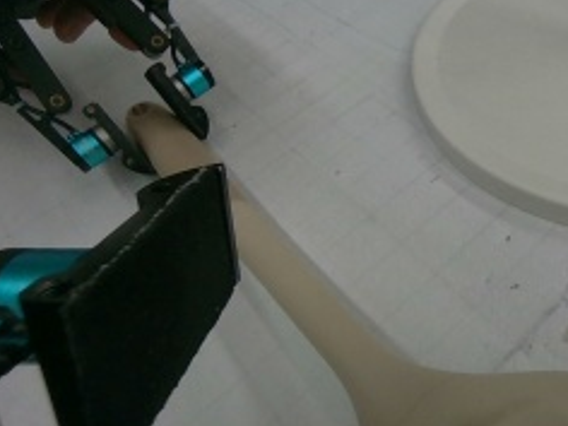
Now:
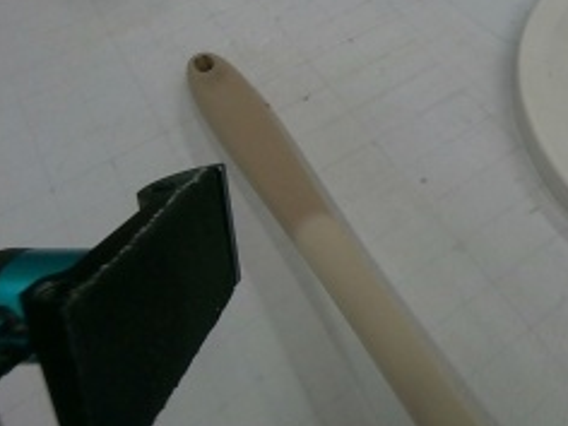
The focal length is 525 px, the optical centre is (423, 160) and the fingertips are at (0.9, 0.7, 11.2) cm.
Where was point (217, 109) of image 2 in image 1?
[150, 140]
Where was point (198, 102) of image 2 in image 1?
[135, 140]
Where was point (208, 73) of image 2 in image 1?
[141, 116]
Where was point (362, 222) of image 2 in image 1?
[284, 214]
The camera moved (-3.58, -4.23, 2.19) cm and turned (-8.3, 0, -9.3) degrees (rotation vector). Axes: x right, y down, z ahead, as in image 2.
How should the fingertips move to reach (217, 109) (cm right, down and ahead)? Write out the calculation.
In image 1: (150, 140)
Lens distortion: small
Corrected for the turn = (150, 140) rotated by (8.3, 0, 9.3) degrees = (157, 18)
Parallax in y = 18 - 109 = -91 px
Pixels from centre = 18 - 160 = -142 px
Depth = (focal length · move down - pixels from centre · move ahead) / parallax = (525 · (-4.23) - (-142) · 2.19) / (-91) = (-2220.75 - (-310.98)) / (-91) = -1909.77 / (-91) = 21.0 cm
Right of the camera = (x - centre x) · depth / focal length = (217 - 423) · 21.0 / 525 = -8.2 cm
Down from the camera = (y - centre y) · depth / focal length = (109 - 160) · 21.0 / 525 = -2.0 cm
From the fingertips = (right, down, depth) - fingertips = (-8.2, -2.0, 21.0) - (0.9, 0.7, 11.2) = (-9.1, -2.7, 9.8) cm
Is that point where the fingertips would close? no
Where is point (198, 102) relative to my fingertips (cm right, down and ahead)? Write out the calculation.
In image 1: (135, 140)
Lens distortion: small
Corrected for the turn = (135, 140) rotated by (8.3, 0, 9.3) degrees = (142, 15)
Parallax in y = 15 - 102 = -87 px
Pixels from centre = 15 - 160 = -145 px
Depth = (focal length · move down - pixels from centre · move ahead) / parallax = (525 · (-4.23) - (-145) · 2.19) / (-87) = (-2220.75 - (-317.55)) / (-87) = -1903.2 / (-87) = 21.9 cm
Right of the camera = (x - centre x) · depth / focal length = (198 - 423) · 21.9 / 525 = -9.4 cm
Down from the camera = (y - centre y) · depth / focal length = (102 - 160) · 21.9 / 525 = -2.4 cm
From the fingertips = (right, down, depth) - fingertips = (-9.4, -2.4, 21.9) - (0.9, 0.7, 11.2) = (-10.3, -3.1, 10.7) cm
Is that point where the fingertips would close? no
